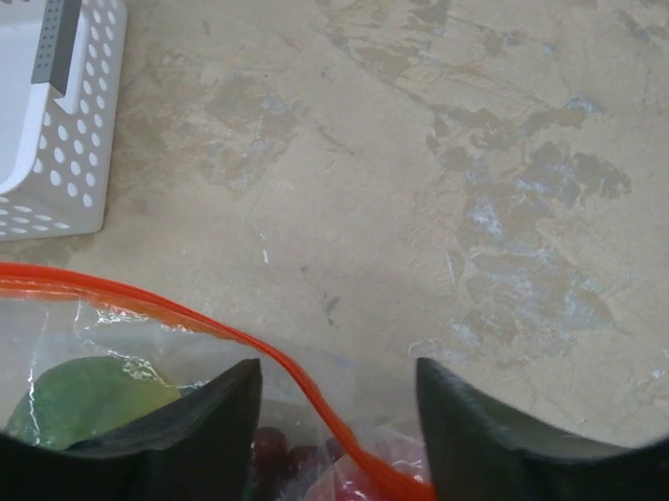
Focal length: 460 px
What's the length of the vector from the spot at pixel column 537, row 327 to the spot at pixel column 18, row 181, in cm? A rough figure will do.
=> 29cm.
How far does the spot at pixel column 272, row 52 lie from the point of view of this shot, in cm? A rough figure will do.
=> 34cm.
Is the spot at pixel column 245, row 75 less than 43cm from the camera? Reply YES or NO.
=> YES.
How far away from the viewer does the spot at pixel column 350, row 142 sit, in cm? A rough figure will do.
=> 30cm.
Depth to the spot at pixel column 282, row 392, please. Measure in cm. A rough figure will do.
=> 26cm.
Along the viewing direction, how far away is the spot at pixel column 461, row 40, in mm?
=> 318mm.
